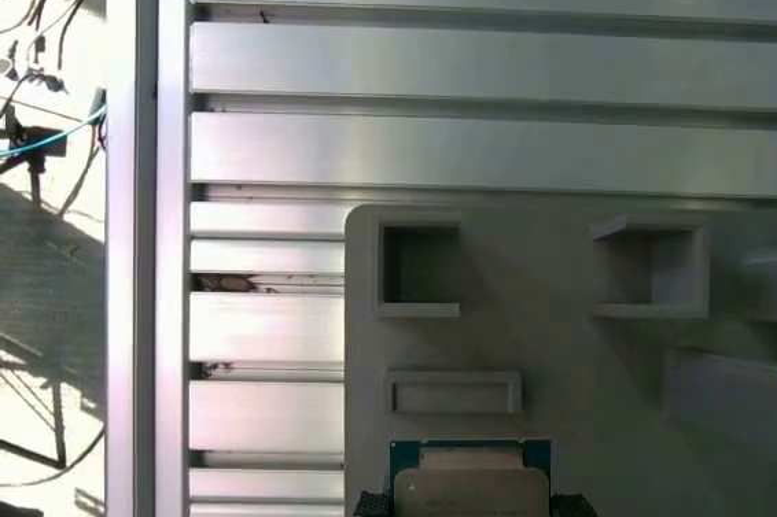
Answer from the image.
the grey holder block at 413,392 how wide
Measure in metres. 0.017
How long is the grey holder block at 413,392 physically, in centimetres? 5.6
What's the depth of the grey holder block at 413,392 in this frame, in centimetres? 22.6
